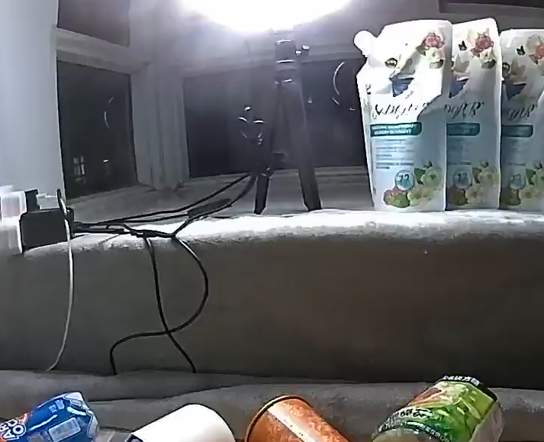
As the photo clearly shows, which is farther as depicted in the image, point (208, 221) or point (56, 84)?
point (56, 84)

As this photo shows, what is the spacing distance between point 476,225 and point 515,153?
0.496 ft

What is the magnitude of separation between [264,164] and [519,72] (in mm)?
311

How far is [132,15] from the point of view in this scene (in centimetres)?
116.8

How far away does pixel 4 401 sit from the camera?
1.560 feet

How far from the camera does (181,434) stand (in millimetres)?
332

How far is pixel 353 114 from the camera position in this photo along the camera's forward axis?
1.17 metres

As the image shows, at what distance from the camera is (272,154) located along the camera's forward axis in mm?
509

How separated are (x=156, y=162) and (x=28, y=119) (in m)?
0.50

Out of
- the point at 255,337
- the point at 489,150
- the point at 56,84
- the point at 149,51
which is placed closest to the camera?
the point at 255,337

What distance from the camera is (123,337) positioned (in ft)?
1.58

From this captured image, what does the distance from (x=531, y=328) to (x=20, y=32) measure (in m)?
0.88

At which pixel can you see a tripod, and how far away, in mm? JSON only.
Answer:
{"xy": [288, 118], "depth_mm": 507}

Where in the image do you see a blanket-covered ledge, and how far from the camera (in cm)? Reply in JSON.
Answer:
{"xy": [339, 299], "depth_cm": 41.8}

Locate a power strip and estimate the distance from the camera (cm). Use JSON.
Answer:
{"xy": [22, 219], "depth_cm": 50.7}

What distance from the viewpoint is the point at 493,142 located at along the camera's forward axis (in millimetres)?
477

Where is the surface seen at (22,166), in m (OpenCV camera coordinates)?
(-0.427, -0.110, 0.723)

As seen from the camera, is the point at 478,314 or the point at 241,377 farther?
the point at 241,377

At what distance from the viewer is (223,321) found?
448 mm

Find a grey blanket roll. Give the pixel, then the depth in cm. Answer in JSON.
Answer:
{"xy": [323, 398], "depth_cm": 39.8}

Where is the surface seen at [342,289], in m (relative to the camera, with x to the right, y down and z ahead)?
(0.064, 0.061, 0.416)
